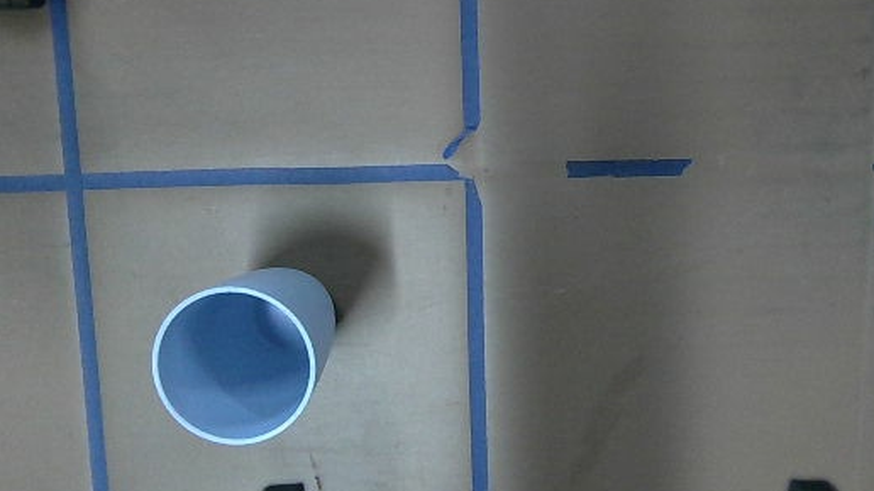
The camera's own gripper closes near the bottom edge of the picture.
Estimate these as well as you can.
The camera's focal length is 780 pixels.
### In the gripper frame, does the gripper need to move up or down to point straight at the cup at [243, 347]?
down

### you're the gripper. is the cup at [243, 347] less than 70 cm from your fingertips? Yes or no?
yes

